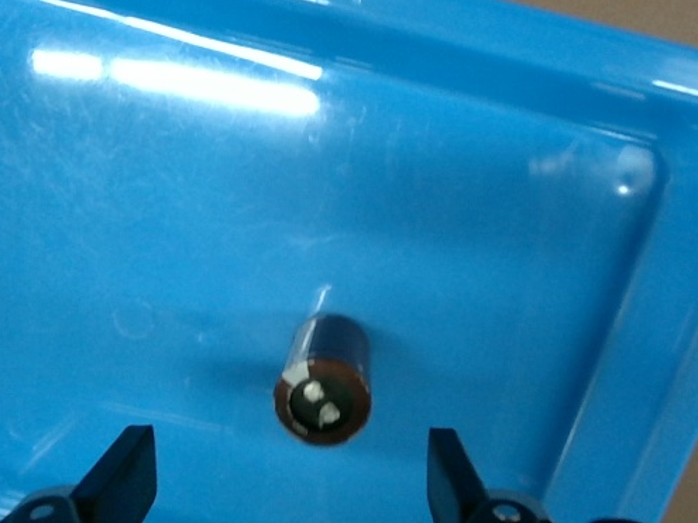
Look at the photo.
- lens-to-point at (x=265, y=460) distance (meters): 0.218
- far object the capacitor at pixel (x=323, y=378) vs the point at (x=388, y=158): point at (x=388, y=158)
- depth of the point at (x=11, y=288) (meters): 0.205
